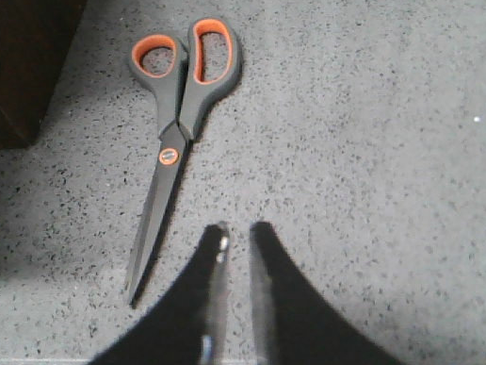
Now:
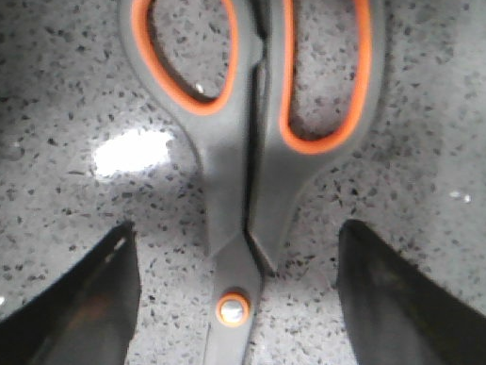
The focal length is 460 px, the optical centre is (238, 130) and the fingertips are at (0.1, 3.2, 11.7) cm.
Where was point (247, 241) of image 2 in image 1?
[178, 125]
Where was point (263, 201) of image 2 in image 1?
[186, 105]
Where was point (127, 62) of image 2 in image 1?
[129, 76]
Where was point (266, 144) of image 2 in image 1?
[187, 85]
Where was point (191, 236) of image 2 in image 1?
[151, 140]
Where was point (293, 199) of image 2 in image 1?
[200, 103]
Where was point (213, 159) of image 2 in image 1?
[162, 93]
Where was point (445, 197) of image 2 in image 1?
[280, 106]
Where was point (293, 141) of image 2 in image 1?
[200, 81]
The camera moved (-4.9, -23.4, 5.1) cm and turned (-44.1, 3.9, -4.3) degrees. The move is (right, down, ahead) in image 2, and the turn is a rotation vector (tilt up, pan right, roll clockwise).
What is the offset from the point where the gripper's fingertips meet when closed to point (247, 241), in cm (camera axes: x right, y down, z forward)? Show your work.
Same point in image 1: (178, 125)
Lens distortion: small
With the camera's turn undone = (178, 125) rotated by (44.1, -3.9, 4.3) degrees = (131, -339)
Disparity in y = -339 − 241 = -580 px
Pixels from centre = -339 − 130 = -469 px
Depth = (focal length × move down − pixels from centre × move ahead) / disparity = (460 × (-23.4) − (-469) × 5.1) / (-580) = (-10764 − (-2391.9)) / (-580) = -8372.1 / (-580) = 14.4 cm
Right of the camera = (x − centre x) × depth / focal length = (247 − 238) × 14.4 / 460 = 0.3 cm
Down from the camera = (y − centre y) × depth / focal length = (241 − 130) × 14.4 / 460 = 3.5 cm
From the fingertips = (right, down, depth) − fingertips = (0.3, 3.5, 14.4) − (0.1, 3.2, 11.7) = (0.2, 0.3, 2.7) cm
Between the fingers? no
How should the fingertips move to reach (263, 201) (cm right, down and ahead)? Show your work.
Same point in image 1: (186, 105)
Lens distortion: small
With the camera's turn undone = (186, 105) rotated by (44.1, -3.9, 4.3) degrees = (141, -380)
Disparity in y = -380 − 201 = -581 px
Pixels from centre = -380 − 130 = -510 px
Depth = (focal length × move down − pixels from centre × move ahead) / disparity = (460 × (-23.4) − (-510) × 5.1) / (-581) = (-10764 − (-2601)) / (-581) = -8163 / (-581) = 14.0 cm
Right of the camera = (x − centre x) × depth / focal length = (263 − 238) × 14.0 / 460 = 0.8 cm
Down from the camera = (y − centre y) × depth / focal length = (201 − 130) × 14.0 / 460 = 2.2 cm
From the fingertips = (right, down, depth) − fingertips = (0.8, 2.2, 14.0) − (0.1, 3.2, 11.7) = (0.7, -1.0, 2.3) cm
Between the fingers? no
